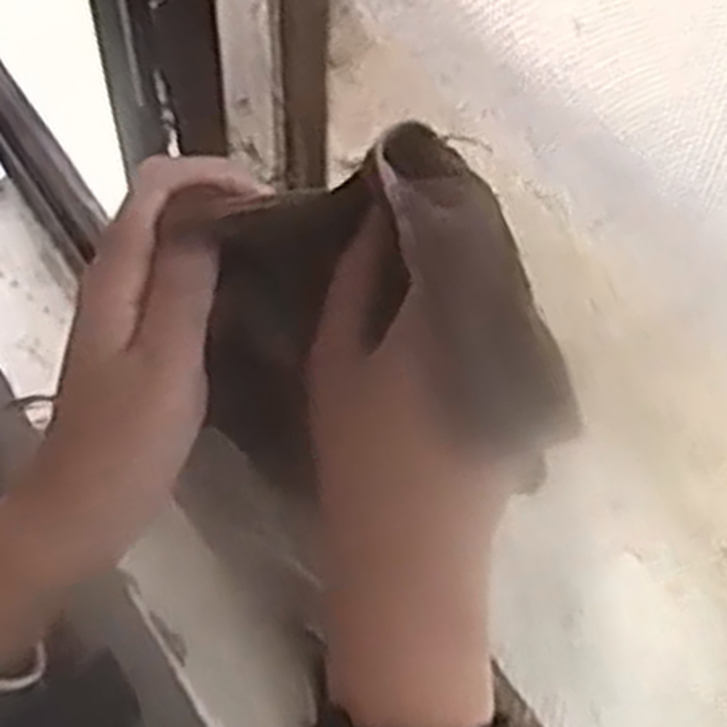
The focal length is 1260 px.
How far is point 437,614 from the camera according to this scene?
379 mm

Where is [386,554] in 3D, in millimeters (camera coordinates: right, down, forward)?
(7, 57, 384)

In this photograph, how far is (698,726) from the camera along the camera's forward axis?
423 mm

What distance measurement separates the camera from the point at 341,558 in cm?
38.9

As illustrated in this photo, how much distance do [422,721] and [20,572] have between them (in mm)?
135

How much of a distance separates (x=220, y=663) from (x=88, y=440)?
13.21 inches

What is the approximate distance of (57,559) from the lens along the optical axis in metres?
0.40

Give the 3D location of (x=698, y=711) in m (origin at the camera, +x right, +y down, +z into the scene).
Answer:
(0.110, 0.114, 0.420)

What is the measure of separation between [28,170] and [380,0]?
0.49 meters

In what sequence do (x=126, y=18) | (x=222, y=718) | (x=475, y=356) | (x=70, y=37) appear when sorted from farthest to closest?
(x=70, y=37), (x=222, y=718), (x=126, y=18), (x=475, y=356)

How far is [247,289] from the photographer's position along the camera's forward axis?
1.422ft

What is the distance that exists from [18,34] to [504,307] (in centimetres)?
172.1

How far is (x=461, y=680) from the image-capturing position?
37.9 cm

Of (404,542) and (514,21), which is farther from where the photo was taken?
(404,542)

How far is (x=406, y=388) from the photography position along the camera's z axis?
1.242 feet

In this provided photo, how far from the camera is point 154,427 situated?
396 mm

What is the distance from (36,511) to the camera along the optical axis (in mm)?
402

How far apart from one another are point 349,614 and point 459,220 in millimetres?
124

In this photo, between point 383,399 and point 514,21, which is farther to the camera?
point 383,399

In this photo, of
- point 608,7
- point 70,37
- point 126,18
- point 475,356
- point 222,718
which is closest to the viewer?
point 608,7

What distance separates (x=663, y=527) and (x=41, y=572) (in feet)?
0.64

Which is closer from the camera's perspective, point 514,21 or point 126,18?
point 514,21

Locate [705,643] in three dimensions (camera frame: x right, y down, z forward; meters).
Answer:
(0.107, 0.087, 0.398)
